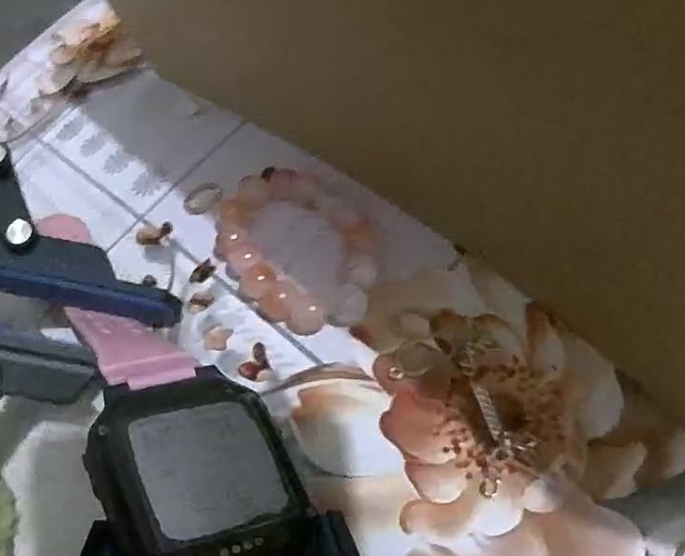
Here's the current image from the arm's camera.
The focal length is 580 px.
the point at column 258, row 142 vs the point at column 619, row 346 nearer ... the point at column 619, row 346
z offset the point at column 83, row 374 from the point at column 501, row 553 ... 0.025 metres
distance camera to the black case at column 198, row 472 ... 0.104 metres
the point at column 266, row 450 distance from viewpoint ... 0.114 metres
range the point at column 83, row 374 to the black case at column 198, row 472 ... 0.049 metres
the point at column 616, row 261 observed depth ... 0.099 metres
